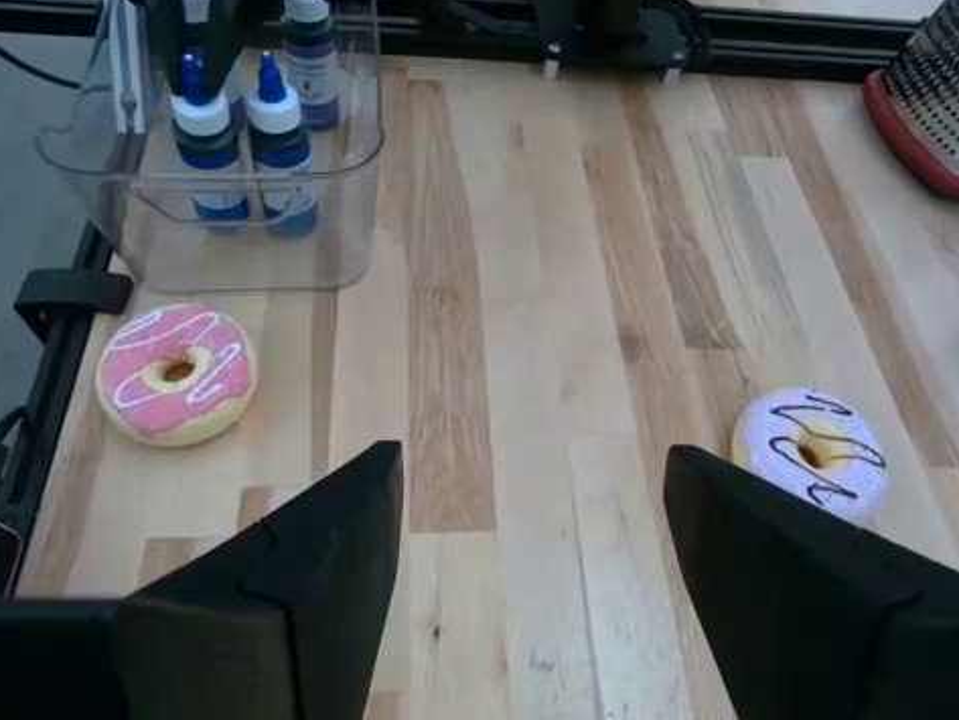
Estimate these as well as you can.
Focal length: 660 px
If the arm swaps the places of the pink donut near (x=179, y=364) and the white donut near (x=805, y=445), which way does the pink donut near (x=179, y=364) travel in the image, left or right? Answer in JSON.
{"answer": "right"}
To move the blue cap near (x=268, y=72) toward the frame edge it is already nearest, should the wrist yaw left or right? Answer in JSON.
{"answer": "right"}
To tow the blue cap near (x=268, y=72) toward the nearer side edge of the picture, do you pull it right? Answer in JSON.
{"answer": "no"}
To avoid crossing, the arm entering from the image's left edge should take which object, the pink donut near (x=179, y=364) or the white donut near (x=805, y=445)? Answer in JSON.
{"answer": "the pink donut"}
